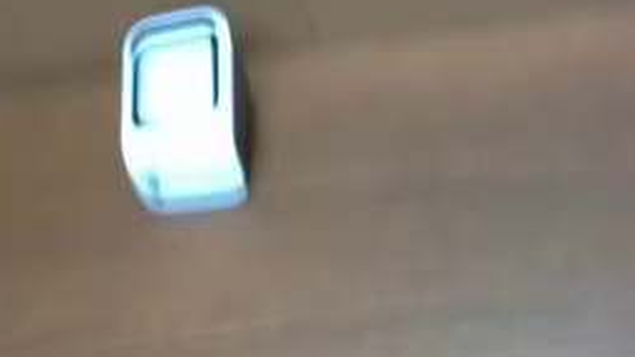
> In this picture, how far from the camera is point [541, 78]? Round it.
~63 centimeters
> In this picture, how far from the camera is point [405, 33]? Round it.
~69 centimeters
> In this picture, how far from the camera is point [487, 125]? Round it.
~62 centimeters
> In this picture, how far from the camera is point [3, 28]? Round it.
~75 centimeters
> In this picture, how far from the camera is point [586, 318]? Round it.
~51 centimeters
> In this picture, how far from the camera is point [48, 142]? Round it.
~72 centimeters
